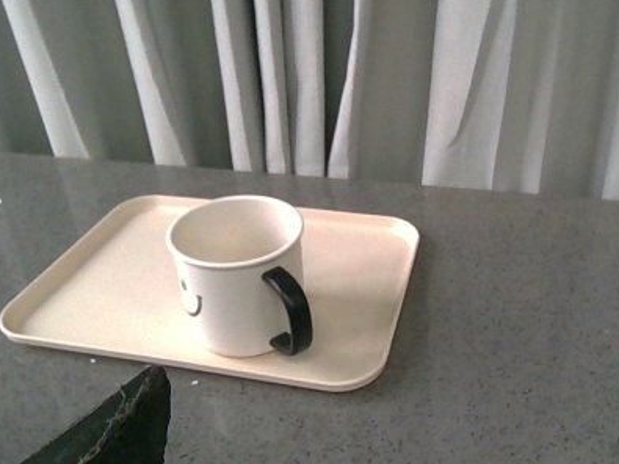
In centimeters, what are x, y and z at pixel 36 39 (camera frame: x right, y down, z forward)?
(-28.9, -20.5, 70.4)

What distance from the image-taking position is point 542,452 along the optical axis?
0.363 m

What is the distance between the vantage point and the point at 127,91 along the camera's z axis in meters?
0.749

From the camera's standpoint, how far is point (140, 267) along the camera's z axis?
0.568 metres

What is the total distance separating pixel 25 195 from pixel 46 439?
1.217ft

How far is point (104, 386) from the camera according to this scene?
1.454 feet

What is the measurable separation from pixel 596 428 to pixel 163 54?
556 mm

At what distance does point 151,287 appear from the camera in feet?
1.771

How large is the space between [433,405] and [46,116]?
23.14 inches

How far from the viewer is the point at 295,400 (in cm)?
41.7

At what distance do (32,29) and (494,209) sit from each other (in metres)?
0.522

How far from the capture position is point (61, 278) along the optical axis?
557 mm

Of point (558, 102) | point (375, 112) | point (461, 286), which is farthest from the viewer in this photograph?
point (375, 112)

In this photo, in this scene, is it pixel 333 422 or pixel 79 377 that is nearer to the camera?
pixel 333 422

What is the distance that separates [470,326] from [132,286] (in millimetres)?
284

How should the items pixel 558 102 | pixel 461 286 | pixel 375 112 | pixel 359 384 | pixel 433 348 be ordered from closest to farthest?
1. pixel 359 384
2. pixel 433 348
3. pixel 461 286
4. pixel 558 102
5. pixel 375 112

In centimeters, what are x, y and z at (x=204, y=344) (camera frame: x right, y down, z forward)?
(-7.5, 8.2, 46.4)

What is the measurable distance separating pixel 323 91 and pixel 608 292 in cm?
34.2

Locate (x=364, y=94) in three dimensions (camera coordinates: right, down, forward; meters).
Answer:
(0.058, -0.142, 0.649)

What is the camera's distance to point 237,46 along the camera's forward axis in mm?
645

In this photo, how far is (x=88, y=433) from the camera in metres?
0.083

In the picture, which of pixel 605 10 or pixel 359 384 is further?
pixel 605 10
